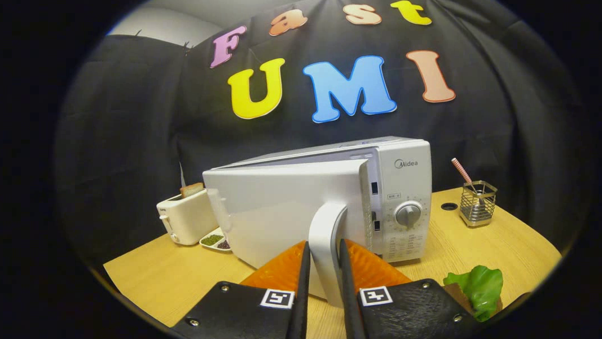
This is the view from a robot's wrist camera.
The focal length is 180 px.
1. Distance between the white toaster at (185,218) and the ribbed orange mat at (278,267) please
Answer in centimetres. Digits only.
50.8
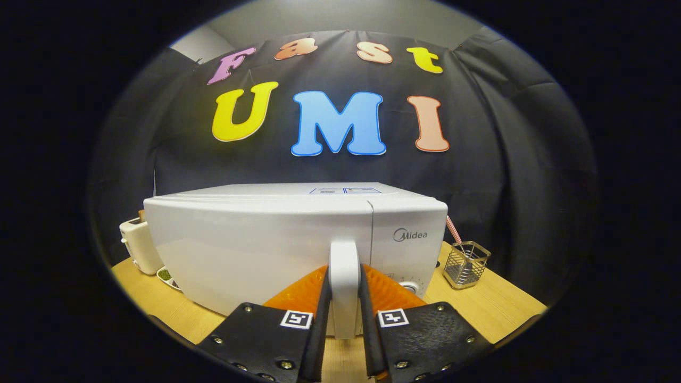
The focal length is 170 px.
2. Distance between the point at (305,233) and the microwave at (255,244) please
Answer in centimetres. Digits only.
4.7
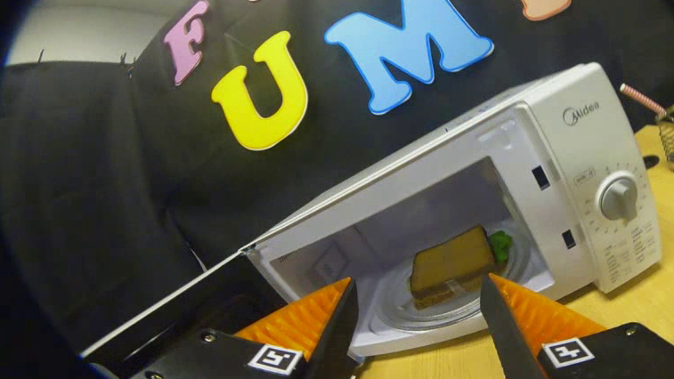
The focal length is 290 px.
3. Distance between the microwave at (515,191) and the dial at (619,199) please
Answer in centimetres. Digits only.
8.7
